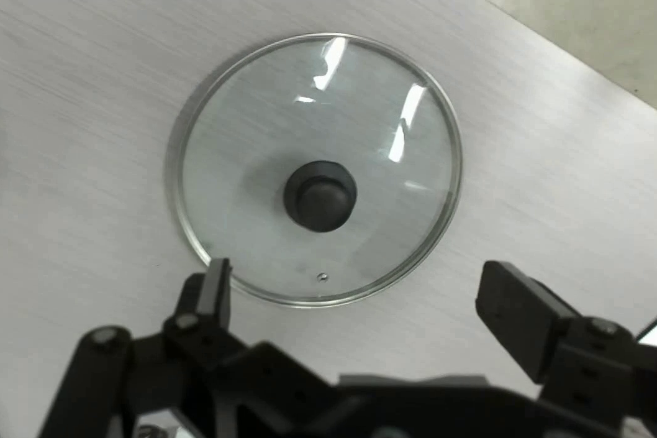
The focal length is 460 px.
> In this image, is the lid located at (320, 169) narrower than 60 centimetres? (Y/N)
Y
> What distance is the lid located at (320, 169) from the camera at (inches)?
In camera coordinates, the lid located at (320, 169) has a depth of 14.6 inches.
